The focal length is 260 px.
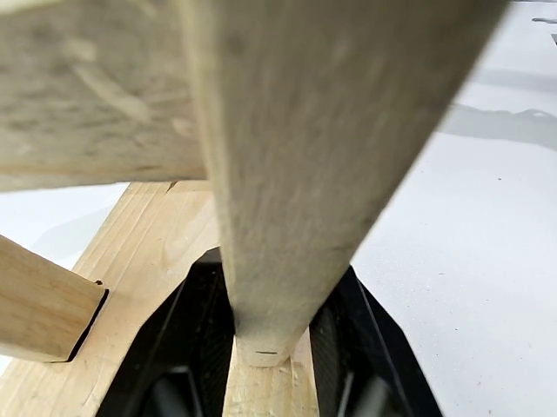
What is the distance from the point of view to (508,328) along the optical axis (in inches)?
5.59

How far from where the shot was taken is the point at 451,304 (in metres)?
0.154

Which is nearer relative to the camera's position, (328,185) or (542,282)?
(328,185)

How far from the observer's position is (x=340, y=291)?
62 millimetres

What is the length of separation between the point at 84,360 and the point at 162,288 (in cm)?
4.7

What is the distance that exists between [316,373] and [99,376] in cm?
11.3

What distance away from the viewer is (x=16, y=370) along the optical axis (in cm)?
13.4

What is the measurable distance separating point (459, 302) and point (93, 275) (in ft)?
0.720

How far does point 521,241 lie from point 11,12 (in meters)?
0.251

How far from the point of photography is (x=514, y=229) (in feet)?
0.615

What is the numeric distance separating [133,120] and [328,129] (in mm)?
28

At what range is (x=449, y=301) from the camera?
15.5 cm

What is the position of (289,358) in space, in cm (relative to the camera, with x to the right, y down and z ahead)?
(0.5, 5.5, 11.2)

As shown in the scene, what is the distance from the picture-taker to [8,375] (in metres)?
0.132

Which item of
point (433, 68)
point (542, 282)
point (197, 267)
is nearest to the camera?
point (433, 68)

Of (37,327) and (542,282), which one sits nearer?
(37,327)

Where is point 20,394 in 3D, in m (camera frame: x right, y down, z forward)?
(-0.127, 0.083, 0.126)

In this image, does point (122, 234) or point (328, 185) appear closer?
point (328, 185)

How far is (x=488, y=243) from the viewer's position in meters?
0.182

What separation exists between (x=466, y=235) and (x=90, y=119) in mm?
219

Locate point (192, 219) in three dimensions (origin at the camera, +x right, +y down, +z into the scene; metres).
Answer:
(-0.059, -0.006, 0.182)

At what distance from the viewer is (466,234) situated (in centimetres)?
18.8

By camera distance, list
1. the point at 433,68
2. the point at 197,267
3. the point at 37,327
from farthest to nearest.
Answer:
1. the point at 37,327
2. the point at 197,267
3. the point at 433,68
